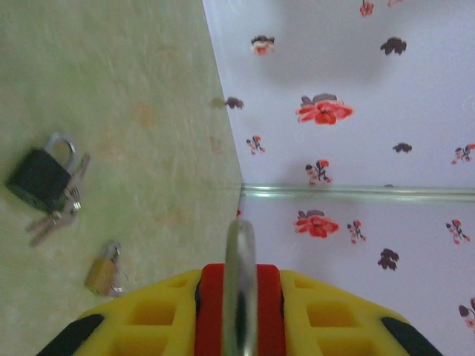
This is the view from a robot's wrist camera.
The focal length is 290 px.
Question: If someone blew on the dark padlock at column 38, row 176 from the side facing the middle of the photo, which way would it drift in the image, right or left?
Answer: left

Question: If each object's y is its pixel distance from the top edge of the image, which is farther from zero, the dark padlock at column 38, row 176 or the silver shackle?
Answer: the silver shackle

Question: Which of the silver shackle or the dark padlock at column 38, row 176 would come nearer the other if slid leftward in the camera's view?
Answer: the silver shackle

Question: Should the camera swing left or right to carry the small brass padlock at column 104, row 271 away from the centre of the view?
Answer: right

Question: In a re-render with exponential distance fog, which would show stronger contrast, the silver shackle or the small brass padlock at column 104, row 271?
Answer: the silver shackle

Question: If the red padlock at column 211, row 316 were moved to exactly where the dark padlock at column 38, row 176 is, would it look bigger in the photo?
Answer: no

